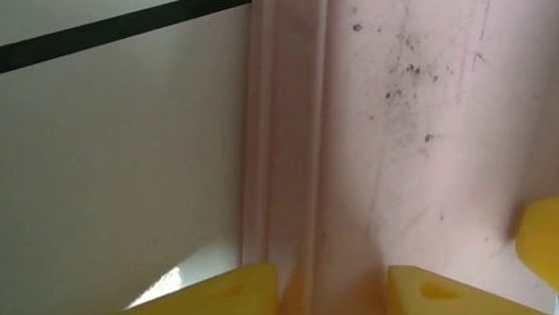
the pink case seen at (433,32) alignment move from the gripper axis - 1.8 centimeters right; 4.1 centimeters up
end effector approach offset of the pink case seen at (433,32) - 2.0 centimeters
